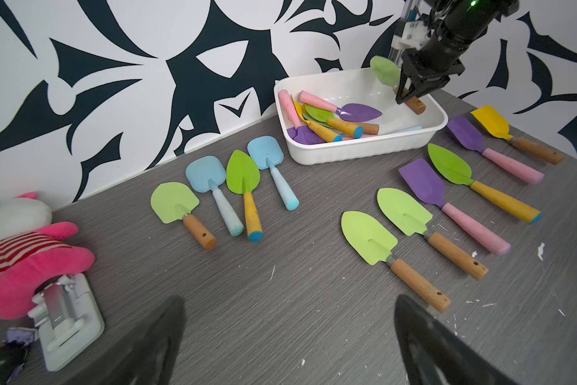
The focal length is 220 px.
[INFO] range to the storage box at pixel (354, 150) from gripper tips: 39.7cm
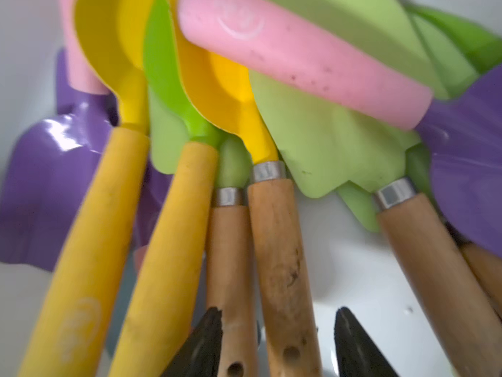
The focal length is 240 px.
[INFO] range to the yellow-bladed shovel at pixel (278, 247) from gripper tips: 2.6cm
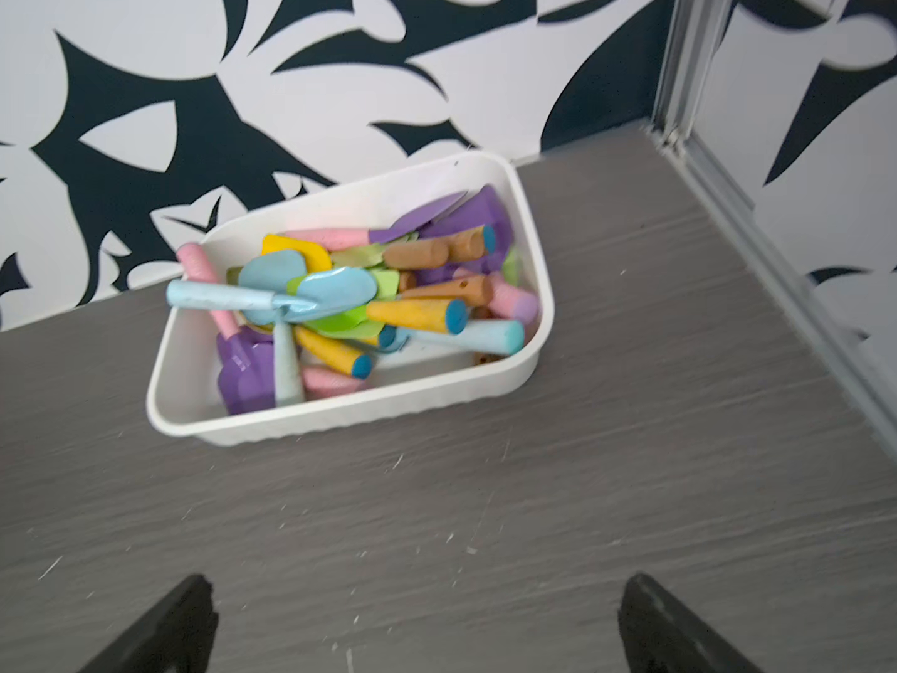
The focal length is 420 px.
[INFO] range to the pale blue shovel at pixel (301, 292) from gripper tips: 36.2cm
